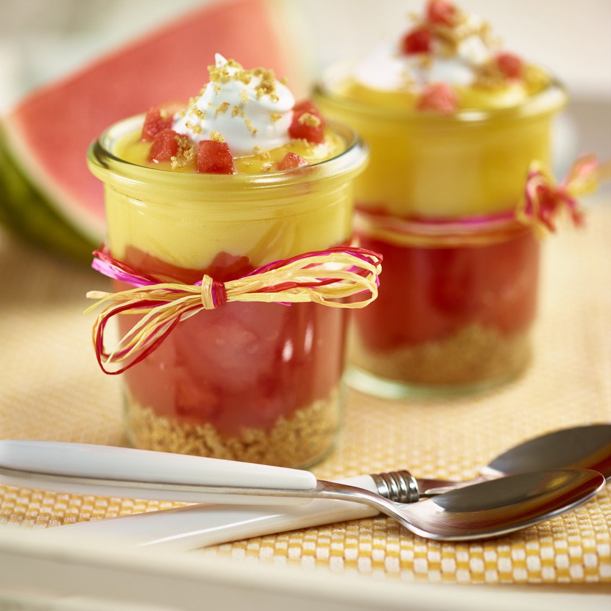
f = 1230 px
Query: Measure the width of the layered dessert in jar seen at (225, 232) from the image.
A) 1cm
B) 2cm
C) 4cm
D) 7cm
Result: D
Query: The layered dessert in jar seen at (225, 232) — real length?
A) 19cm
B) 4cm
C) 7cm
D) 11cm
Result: D
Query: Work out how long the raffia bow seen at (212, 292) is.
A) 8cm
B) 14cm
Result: A
